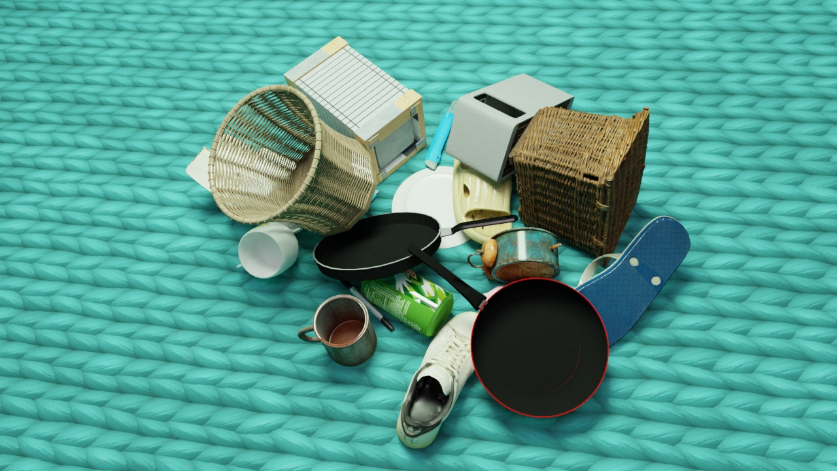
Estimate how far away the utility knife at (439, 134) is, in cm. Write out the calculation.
Edge pixels: (454, 100), (430, 169)
Real size parallel to the image plane ≈ 15.1 cm
Size in pixels = √((454 − 430)² + (169 − 100)²) = 73 px
Focal length ≈ 600 px
Depth = focal length × real size / size in pixels = 600 × 15.1 / 73 = 124.1 cm
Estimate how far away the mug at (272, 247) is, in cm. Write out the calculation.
Edge pixels: (237, 250), (298, 250)
Real size parallel to the image plane ≈ 11.1 cm
Size in pixels = 298 − 237 = 61 px
Depth = focal length × real size / size in pixels = 600 × 11.1 / 61 = 109.2 cm
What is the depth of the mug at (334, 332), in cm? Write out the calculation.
Edge pixels: (316, 310), (375, 348)
Real size parallel to the image plane ≈ 11.7 cm
Size in pixels = √((375 − 316)² + (348 − 310)²) = 70 px
Depth = focal length × real size / size in pixels = 600 × 11.7 / 70 = 100.3 cm
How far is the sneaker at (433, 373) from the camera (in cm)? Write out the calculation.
Edge pixels: (475, 312), (406, 446)
Real size parallel to the image plane ≈ 23.8 cm
Size in pixels = √((475 − 406)² + (446 − 312)²) = 151 px
Depth = focal length × real size / size in pixels = 600 × 23.8 / 151 = 94.6 cm
